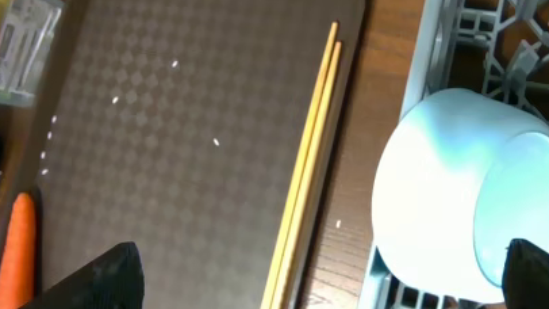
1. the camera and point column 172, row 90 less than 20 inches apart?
Yep
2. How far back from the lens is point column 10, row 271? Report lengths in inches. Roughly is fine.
17 inches, roughly.
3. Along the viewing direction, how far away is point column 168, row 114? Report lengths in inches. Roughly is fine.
16 inches.
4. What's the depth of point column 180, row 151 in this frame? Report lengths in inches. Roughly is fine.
15 inches from the camera.
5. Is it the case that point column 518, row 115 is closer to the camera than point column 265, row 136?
Yep
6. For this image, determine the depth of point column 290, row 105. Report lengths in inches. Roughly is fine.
It's 14 inches away.
